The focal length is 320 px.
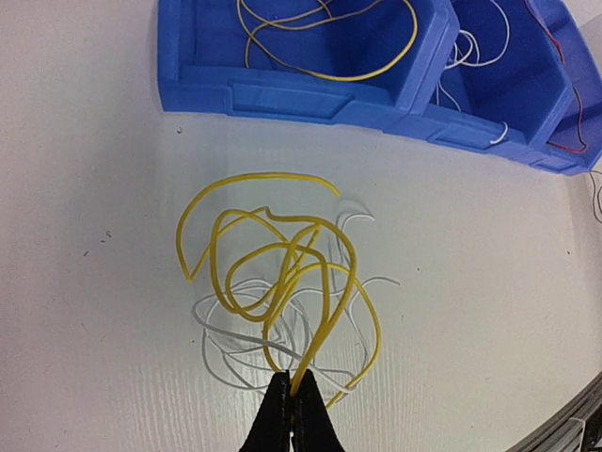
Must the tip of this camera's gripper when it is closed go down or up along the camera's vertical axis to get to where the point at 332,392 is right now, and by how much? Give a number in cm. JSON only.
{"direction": "down", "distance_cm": 6.8}

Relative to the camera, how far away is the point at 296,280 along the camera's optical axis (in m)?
0.209

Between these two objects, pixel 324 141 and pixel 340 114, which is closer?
pixel 340 114

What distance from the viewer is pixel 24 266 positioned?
161mm

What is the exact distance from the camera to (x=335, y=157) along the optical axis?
233mm

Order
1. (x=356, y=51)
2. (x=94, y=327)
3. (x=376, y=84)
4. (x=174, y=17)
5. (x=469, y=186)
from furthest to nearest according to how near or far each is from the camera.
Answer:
(x=469, y=186)
(x=356, y=51)
(x=376, y=84)
(x=94, y=327)
(x=174, y=17)

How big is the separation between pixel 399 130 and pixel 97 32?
0.253 metres

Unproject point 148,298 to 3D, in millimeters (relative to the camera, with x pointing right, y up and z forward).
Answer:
(-89, -48, 183)

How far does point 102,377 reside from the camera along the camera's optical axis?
165mm

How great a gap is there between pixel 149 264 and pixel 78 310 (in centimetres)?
5.8

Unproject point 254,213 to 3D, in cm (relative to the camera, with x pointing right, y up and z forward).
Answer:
(-2.4, 0.5, 20.9)

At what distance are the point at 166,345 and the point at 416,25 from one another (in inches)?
9.52

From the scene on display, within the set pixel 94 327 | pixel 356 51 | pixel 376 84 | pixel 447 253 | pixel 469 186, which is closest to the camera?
pixel 94 327

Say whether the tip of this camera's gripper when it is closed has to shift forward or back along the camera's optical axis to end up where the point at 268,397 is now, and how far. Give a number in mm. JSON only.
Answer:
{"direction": "back", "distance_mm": 18}

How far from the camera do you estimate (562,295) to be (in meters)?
0.297

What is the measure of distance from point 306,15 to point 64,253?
269 millimetres

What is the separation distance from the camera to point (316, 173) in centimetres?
22.7

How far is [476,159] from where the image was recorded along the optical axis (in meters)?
0.278

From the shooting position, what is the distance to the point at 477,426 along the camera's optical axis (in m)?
0.233

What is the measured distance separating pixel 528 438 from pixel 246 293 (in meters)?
0.389

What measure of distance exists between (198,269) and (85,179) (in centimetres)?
9.9

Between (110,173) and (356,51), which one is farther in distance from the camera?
(356,51)

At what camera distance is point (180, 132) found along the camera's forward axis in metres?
0.205

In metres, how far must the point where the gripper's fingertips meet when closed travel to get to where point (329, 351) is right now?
0.124

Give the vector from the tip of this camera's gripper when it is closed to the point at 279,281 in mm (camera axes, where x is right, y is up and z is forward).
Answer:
(-7, 14, 113)

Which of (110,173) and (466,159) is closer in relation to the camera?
(110,173)

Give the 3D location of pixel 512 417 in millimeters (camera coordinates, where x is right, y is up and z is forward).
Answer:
(243, -216, 248)
